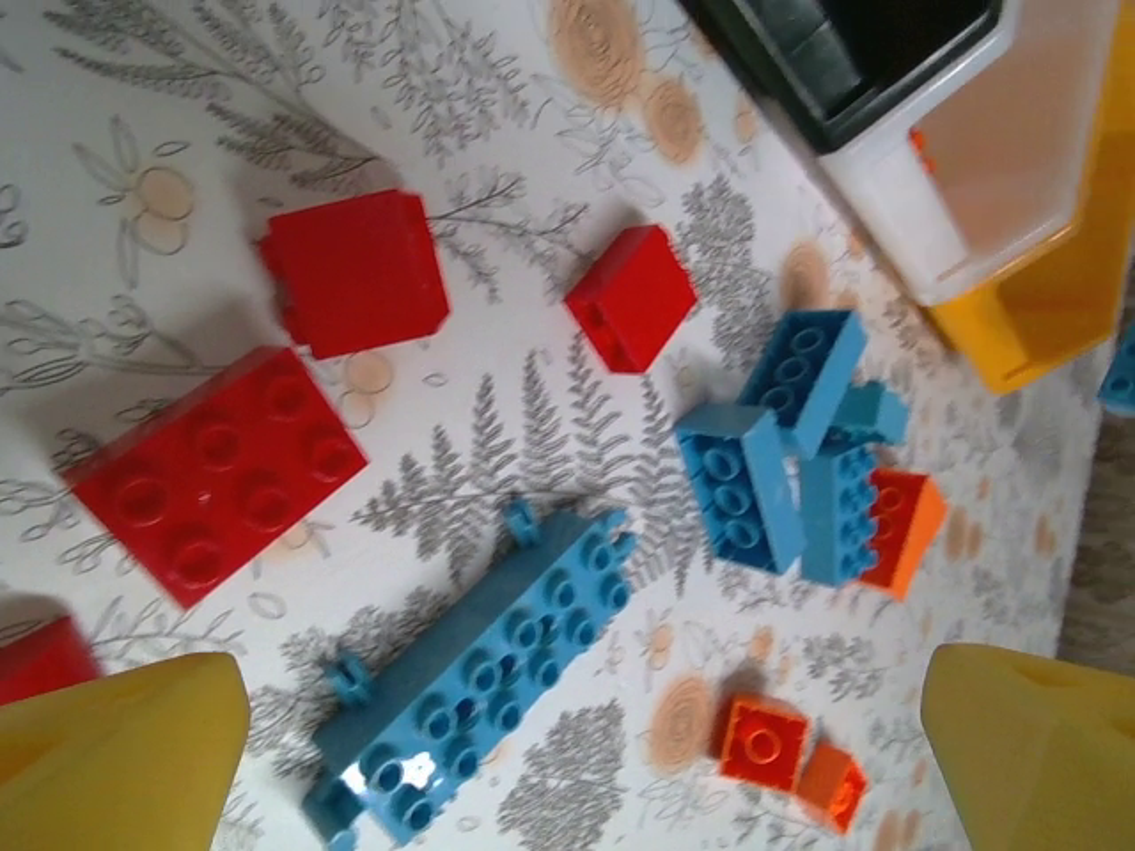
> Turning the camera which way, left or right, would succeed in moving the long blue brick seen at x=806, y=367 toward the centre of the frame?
right
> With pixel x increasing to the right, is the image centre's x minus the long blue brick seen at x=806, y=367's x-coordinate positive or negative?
negative
